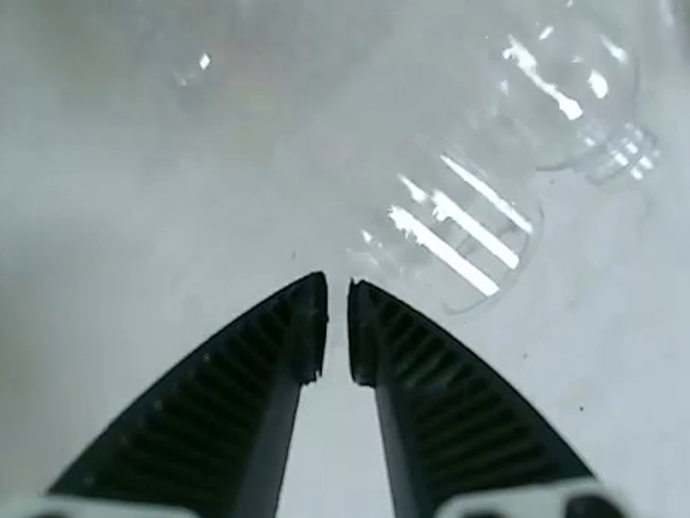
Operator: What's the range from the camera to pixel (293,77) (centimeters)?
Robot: 17.2 centimeters from the camera.
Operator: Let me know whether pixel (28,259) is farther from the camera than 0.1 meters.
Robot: yes
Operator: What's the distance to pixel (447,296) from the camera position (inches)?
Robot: That's 8.1 inches.
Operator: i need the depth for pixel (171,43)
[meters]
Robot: Roughly 0.166 meters.
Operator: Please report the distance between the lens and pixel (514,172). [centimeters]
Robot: I'd estimate 19.3 centimeters.
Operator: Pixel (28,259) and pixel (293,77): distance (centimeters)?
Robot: Close to 7.9 centimeters.
